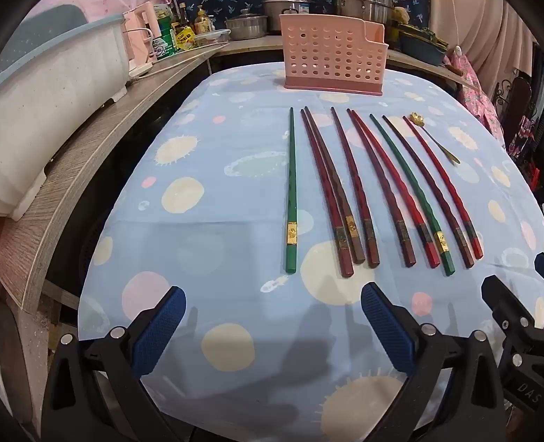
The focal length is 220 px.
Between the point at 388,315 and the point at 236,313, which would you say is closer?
the point at 388,315

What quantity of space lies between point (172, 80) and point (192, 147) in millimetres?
191

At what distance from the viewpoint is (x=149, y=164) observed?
0.792 ft

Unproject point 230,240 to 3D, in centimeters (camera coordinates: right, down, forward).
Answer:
(-3.3, 1.6, 16.8)

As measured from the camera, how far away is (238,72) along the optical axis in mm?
431

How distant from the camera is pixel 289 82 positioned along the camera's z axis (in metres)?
0.328

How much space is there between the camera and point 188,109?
1.071 ft

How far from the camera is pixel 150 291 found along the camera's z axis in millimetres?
145

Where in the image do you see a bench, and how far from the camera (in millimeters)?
(235, 111), 292 millimeters

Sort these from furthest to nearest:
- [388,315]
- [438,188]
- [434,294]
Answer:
[438,188]
[434,294]
[388,315]

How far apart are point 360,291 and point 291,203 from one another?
0.090 m

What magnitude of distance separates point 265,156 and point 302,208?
0.261ft

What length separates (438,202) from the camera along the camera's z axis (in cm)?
16.9

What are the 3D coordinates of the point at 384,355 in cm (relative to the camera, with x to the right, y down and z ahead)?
(7.3, 8.7, 10.6)

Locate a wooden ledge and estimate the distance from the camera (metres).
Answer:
(96, 149), 0.171 metres

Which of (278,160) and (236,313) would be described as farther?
(278,160)

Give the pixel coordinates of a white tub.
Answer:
(50, 100)

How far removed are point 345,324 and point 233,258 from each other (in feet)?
0.307

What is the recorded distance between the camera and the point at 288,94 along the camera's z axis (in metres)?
0.315

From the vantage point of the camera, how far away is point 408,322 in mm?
68
